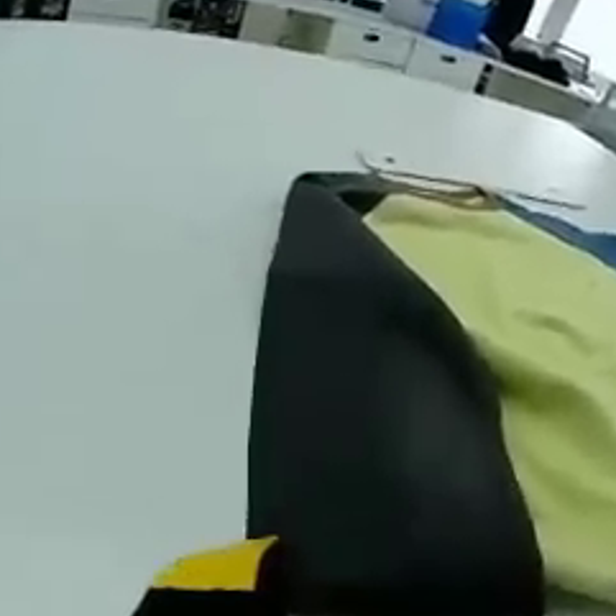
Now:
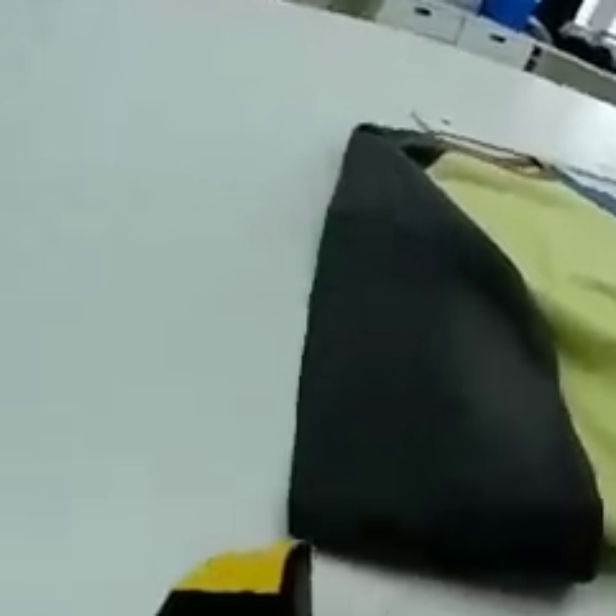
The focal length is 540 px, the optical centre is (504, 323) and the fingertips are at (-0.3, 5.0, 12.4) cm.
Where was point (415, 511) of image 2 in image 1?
[359, 570]
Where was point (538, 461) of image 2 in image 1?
[478, 511]
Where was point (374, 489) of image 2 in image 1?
[319, 549]
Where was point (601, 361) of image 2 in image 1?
[546, 401]
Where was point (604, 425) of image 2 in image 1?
[549, 467]
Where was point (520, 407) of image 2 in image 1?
[460, 458]
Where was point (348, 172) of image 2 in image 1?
[288, 226]
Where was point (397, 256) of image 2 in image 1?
[336, 312]
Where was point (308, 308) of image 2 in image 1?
[253, 367]
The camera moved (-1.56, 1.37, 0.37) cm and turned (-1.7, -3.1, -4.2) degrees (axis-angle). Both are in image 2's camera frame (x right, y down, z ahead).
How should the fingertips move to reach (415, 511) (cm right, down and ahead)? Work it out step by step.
In image 1: (359, 570)
Lens distortion: too large to triangulate
Depth ≈ 15.2 cm
Right of the camera ≈ -2.7 cm
Down from the camera ≈ 5.6 cm
From the fingertips = (right, down, depth) − fingertips = (-2.7, 5.6, 15.2) − (-0.3, 5.0, 12.4) = (-2.4, 0.6, 2.8) cm
Between the fingers? no
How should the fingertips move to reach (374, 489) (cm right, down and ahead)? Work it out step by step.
In image 1: (319, 549)
Lens distortion: too large to triangulate
Depth ≈ 15.6 cm
Right of the camera ≈ -4.0 cm
Down from the camera ≈ 5.1 cm
From the fingertips = (right, down, depth) − fingertips = (-4.0, 5.1, 15.6) − (-0.3, 5.0, 12.4) = (-3.7, 0.1, 3.2) cm
Between the fingers? no
